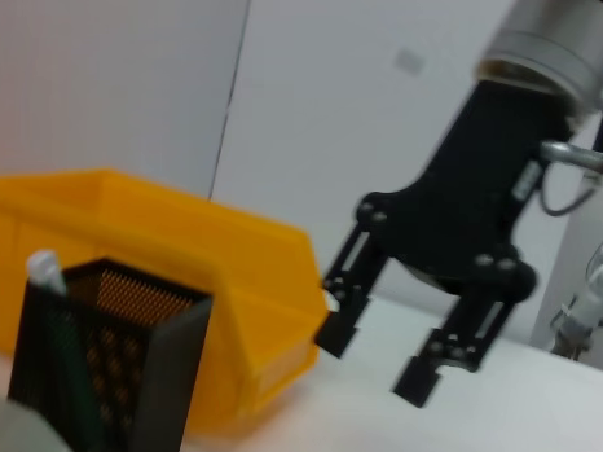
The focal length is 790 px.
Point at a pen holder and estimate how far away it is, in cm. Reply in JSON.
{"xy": [108, 352], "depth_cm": 37.3}
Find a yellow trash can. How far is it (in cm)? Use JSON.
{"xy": [255, 262], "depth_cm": 58.7}
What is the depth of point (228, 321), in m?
0.46
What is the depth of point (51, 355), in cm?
38.3
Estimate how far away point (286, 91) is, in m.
0.89
